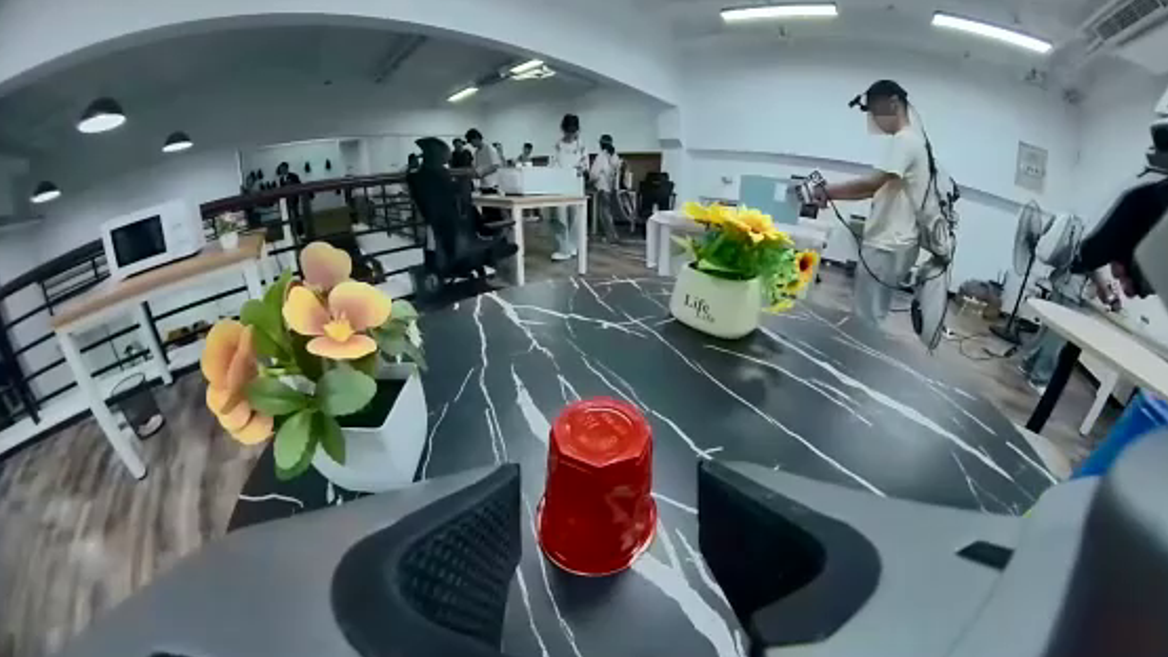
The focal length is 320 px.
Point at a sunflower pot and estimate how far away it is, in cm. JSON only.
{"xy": [716, 306], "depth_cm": 40.2}
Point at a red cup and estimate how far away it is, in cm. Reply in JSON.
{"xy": [598, 512], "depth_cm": 13.8}
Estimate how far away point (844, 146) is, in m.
3.335
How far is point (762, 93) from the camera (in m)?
3.711
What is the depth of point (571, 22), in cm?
268.5
